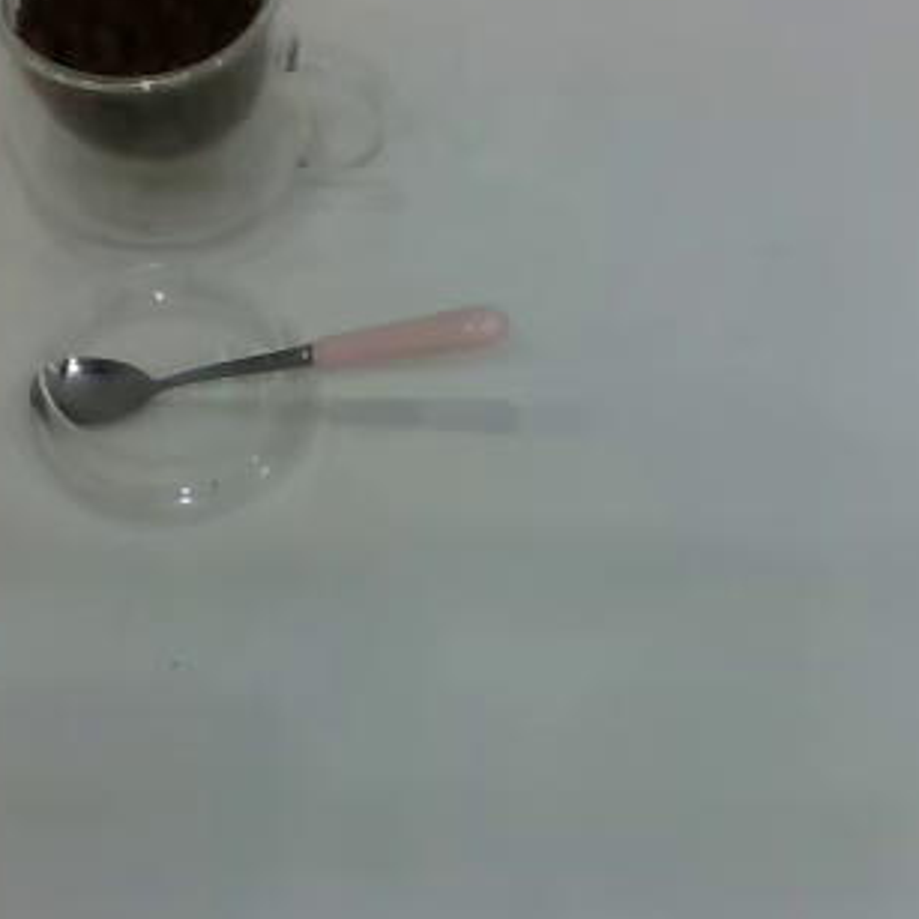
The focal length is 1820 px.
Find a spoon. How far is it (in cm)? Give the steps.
Location: (97, 390)
Edges: (49, 396), (500, 340)
Size in pixels = sqrt((500 - 49)^2 + (396 - 340)^2) = 454 px
True size ≈ 14.1 cm
Depth = focal length * true size / size in pixels = 1820 * 14.1 / 454 = 56.5 cm
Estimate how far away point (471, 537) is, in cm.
54.8
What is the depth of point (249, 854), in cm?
49.8
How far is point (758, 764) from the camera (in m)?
0.512
